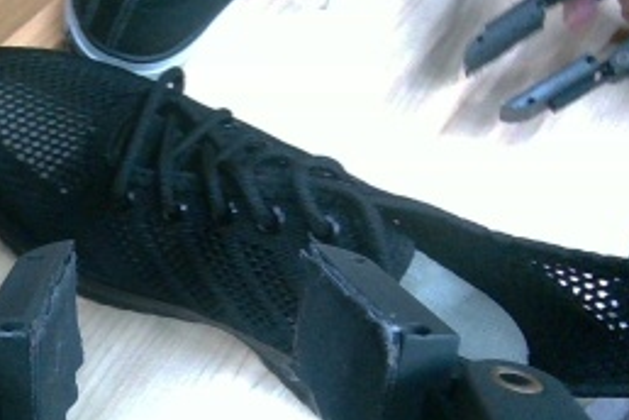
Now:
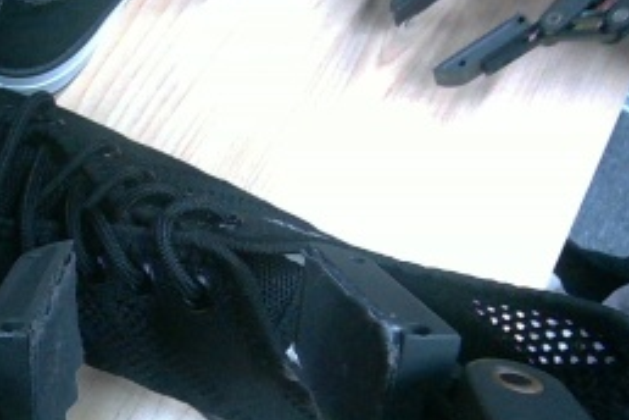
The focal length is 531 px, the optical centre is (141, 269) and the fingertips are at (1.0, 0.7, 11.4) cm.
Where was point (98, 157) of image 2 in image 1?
[220, 127]
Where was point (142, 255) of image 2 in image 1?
[274, 199]
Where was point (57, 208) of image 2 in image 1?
[193, 163]
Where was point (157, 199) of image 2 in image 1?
[276, 157]
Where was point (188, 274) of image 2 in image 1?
[318, 213]
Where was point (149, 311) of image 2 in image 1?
[273, 251]
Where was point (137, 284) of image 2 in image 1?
[267, 225]
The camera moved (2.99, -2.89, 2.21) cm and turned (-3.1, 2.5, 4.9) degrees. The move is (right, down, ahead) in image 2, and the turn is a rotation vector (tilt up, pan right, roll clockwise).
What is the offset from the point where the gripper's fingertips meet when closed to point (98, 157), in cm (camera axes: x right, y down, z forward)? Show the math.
In image 1: (220, 127)
Lens distortion: small
Without the rotation = (220, 127) rotated by (3.1, -2.5, -4.9) degrees = (184, 91)
Disparity in x = 184 - 98 = 86 px
Pixels from centre = 184 - 141 = 43 px
Depth = (focal length * move right - pixels from centre * move ahead) / disparity = (531 * 2.99 - 43 * 2.21) / 86 = (1587.69 - 95.03) / 86 = 1492.66 / 86 = 17.4 cm
Right of the camera = (x - centre x) * depth / focal length = (98 - 141) * 17.4 / 531 = -1.4 cm
Down from the camera = (y - centre y) * depth / focal length = (157 - 269) * 17.4 / 531 = -3.7 cm
Offset = (right, down, depth) - fingertips = (-1.4, -3.7, 17.4) - (1.0, 0.7, 11.4) = (-2.4, -4.4, 6.0) cm
If I closed now, would that point be between the fingertips? no
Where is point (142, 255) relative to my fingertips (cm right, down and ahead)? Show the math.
In image 1: (274, 199)
Lens distortion: small
Without the rotation = (274, 199) rotated by (3.1, -2.5, -4.9) degrees = (243, 160)
Disparity in x = 243 - 142 = 101 px
Pixels from centre = 243 - 141 = 102 px
Depth = (focal length * move right - pixels from centre * move ahead) / disparity = (531 * 2.99 - 102 * 2.21) / 101 = (1587.69 - 225.42) / 101 = 1362.27 / 101 = 13.5 cm
Right of the camera = (x - centre x) * depth / focal length = (142 - 141) * 13.5 / 531 = 0.0 cm
Down from the camera = (y - centre y) * depth / focal length = (255 - 269) * 13.5 / 531 = -0.4 cm
Offset = (right, down, depth) - fingertips = (0.0, -0.4, 13.5) - (1.0, 0.7, 11.4) = (-1.0, -1.1, 2.1) cm
If I closed now, would that point be between the fingertips? no
